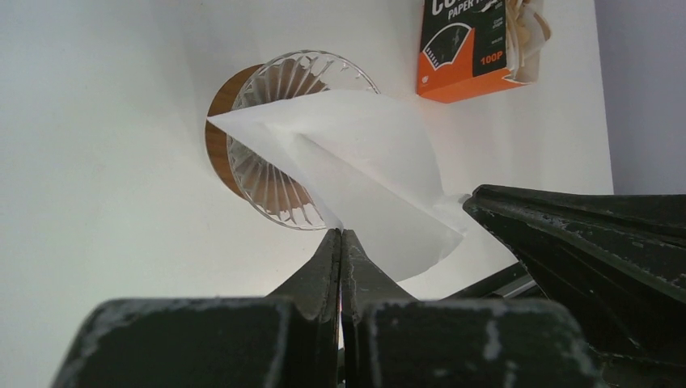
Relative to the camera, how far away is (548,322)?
0.105 feet

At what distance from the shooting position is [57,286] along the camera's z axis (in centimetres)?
30.7

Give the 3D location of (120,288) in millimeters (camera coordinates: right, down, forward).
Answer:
(-213, 89, 327)

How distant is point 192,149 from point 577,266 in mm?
333

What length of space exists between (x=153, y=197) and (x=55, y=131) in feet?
0.314

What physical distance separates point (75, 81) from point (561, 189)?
26.65 inches

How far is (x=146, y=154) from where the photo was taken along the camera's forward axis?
0.331m

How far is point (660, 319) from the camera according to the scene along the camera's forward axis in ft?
0.388

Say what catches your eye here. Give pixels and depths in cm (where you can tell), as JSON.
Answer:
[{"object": "coffee filter", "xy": [364, 170], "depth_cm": 16.4}, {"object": "dripper", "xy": [266, 183]}]

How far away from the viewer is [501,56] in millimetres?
343

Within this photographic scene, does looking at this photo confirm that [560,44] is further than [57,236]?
Yes

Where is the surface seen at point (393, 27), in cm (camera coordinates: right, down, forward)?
(6.2, -21.3, 43.9)

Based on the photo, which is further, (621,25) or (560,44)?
(621,25)

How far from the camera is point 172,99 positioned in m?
0.339

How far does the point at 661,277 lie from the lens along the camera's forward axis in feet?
0.313

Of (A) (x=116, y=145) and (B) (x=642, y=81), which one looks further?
(B) (x=642, y=81)

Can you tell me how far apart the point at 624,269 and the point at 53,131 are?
0.400m

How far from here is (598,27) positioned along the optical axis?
0.648m
